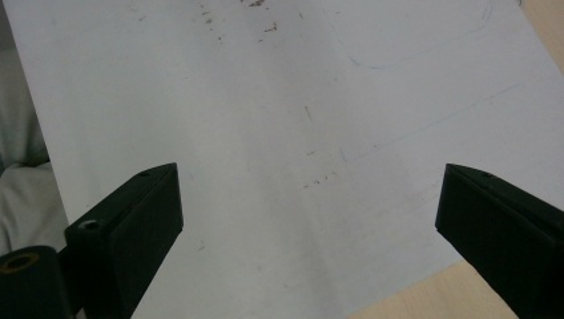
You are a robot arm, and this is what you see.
Prompt: What distance separates the spot at pixel (x=322, y=221) from the camera? A rough figure will do.
Response: About 26 centimeters.

Prompt: Between the spot at pixel (x=162, y=190) and the spot at pixel (x=536, y=142), which is further from where the shot was taken?
Response: The spot at pixel (x=536, y=142).

Prompt: Is the camera more than 20 centimeters away from the spot at pixel (x=468, y=146)? Write 1 for yes and 0 for no.
Response: 1

Prompt: Which lies at the greater depth: the spot at pixel (x=181, y=262) or the spot at pixel (x=464, y=63)?
Response: The spot at pixel (x=464, y=63).

Prompt: Estimate depth: the spot at pixel (x=96, y=41). A rough figure will do.
Response: About 29 centimeters.

Prompt: Using depth, how far is the spot at pixel (x=468, y=146) from the spot at pixel (x=536, y=142)? A rough figure will do.
Response: About 7 centimeters.

Prompt: how far the spot at pixel (x=464, y=63) from the spot at pixel (x=322, y=221)
A rough figure will do.
Response: About 22 centimeters.

